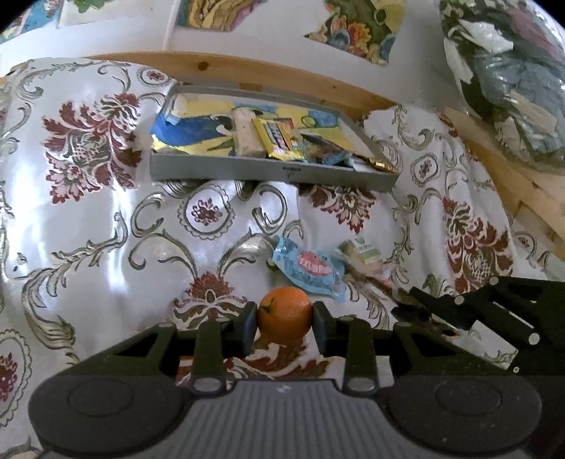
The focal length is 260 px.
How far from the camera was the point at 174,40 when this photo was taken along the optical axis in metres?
0.398

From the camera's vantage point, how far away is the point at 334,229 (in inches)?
12.92

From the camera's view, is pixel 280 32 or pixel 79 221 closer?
pixel 79 221

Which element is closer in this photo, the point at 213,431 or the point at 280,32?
the point at 213,431

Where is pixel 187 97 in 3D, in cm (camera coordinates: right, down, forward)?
(-18.3, -27.5, 41.2)

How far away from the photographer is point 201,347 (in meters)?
0.078

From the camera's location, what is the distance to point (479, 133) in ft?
1.657

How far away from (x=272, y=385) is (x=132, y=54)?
0.579 metres

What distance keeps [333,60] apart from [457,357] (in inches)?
26.30

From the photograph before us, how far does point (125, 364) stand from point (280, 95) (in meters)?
0.560

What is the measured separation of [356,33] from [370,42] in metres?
0.046

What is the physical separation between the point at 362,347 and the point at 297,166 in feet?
0.868

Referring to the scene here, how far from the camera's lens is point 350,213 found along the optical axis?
340 millimetres

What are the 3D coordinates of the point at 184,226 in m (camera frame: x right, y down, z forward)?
(-0.102, -0.018, 0.251)

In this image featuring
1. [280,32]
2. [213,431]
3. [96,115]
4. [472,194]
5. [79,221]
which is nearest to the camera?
[213,431]

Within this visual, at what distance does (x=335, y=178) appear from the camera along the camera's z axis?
34.5cm

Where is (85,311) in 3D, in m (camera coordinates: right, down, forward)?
(-0.159, 0.053, 0.160)

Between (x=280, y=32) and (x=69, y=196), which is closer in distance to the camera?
(x=69, y=196)

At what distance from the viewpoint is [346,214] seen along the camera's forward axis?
1.111 ft

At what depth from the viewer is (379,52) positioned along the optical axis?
51.7 cm

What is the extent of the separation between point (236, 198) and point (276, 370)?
20.2 cm

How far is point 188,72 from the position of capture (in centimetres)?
41.0

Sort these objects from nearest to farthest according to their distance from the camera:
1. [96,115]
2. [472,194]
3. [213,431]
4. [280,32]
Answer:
[213,431]
[96,115]
[472,194]
[280,32]
